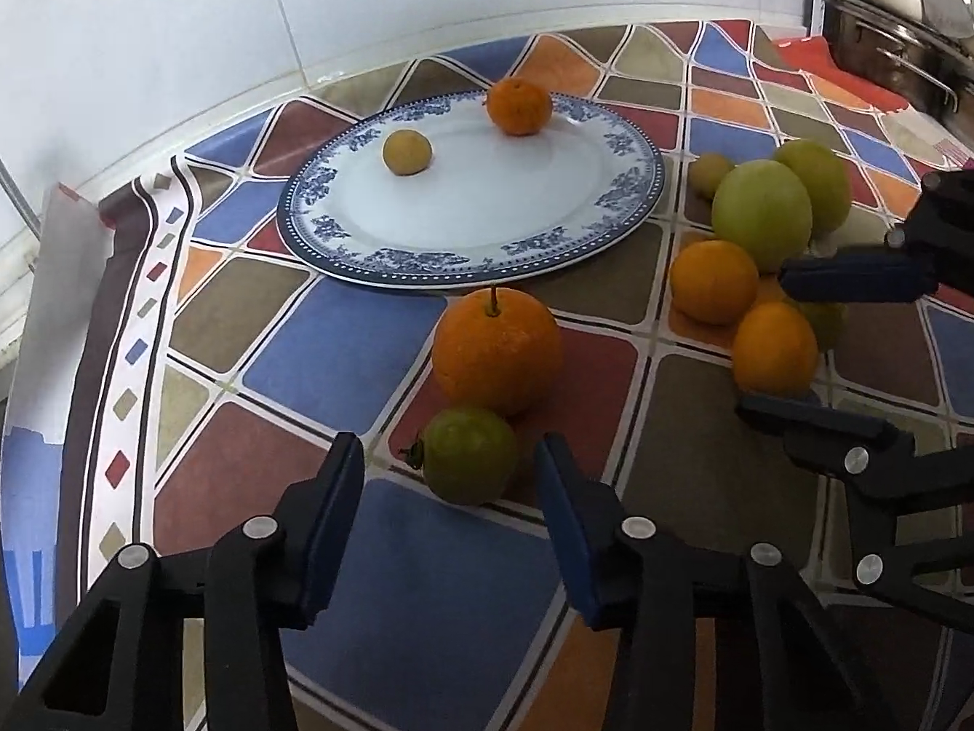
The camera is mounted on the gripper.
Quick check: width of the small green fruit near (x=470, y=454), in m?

Roughly 0.029 meters

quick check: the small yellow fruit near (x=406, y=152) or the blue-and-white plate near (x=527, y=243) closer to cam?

The blue-and-white plate

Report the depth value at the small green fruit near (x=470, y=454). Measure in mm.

Roughly 114 millimeters

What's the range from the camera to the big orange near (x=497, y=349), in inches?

Roughly 4.9 inches

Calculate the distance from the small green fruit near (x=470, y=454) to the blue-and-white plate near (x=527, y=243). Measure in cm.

Roughly 10.4 centimeters

